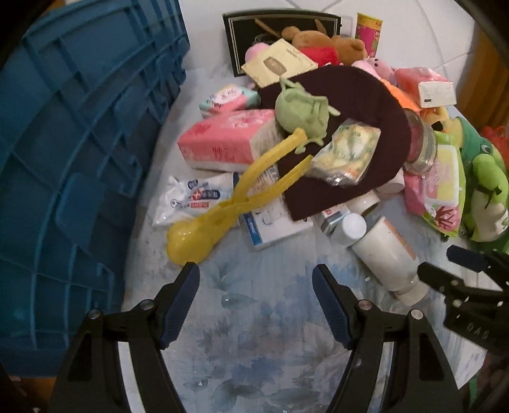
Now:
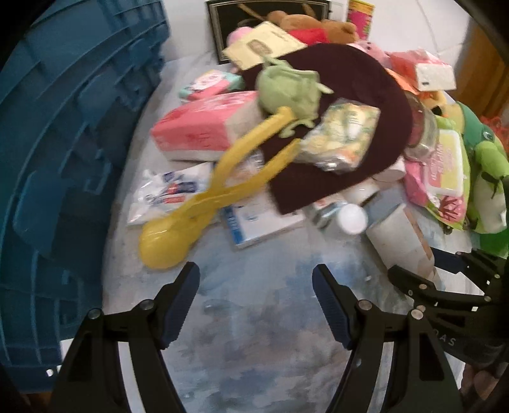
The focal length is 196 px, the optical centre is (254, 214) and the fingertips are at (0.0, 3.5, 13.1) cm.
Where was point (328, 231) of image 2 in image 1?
[333, 237]
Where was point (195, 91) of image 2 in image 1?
[215, 104]
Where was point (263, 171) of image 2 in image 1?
[279, 184]
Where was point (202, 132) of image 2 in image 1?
[226, 147]
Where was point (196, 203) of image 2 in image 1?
[220, 209]
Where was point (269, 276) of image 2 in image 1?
[282, 274]
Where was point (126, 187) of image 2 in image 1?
[151, 191]
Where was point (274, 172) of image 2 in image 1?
[288, 184]
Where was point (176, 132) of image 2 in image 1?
[202, 145]
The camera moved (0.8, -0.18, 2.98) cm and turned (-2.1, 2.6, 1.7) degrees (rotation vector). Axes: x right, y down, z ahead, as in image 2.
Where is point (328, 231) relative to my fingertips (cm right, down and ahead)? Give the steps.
Match in image 1: (333, 237)
Lens distortion: small
With the camera's turn undone = (333, 237) rotated by (2.1, -2.6, -1.7) degrees = (323, 227)
Disparity in x = 323 - 328 = -5 px, too small to triangulate
Estimated depth ≈ 19.0 cm
Right of the camera ≈ 7.6 cm
Down from the camera ≈ 1.7 cm
From the fingertips = (right, down, depth) - fingertips = (7.6, 1.7, 19.0) - (0.0, 3.5, 13.1) = (7.6, -1.8, 5.9) cm
Would closing now pinch that exact spot? no
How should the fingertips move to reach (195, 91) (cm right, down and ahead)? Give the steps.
Match in image 1: (215, 104)
Lens distortion: too large to triangulate
Estimated depth ≈ 24.7 cm
Right of the camera ≈ -9.0 cm
Down from the camera ≈ -19.0 cm
From the fingertips = (right, down, depth) - fingertips = (-9.0, -19.0, 24.7) - (0.0, 3.5, 13.1) = (-9.0, -22.5, 11.6) cm
Would closing now pinch that exact spot? no
